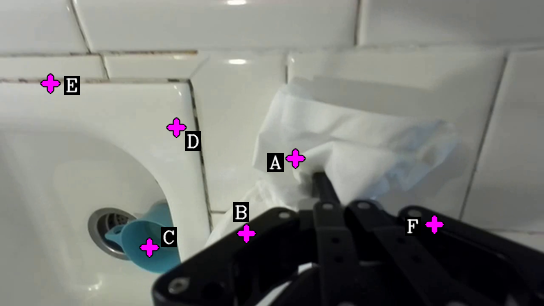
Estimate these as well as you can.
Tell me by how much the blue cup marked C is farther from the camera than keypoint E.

By about 26.7 cm.

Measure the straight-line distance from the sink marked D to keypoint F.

Approximately 15.6 cm.

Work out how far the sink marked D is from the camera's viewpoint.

I'd estimate 20.1 cm.

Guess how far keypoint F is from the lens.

About 11.3 cm.

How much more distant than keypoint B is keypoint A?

Estimated 5.8 cm.

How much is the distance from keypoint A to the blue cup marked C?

Around 38.8 cm, point to point.

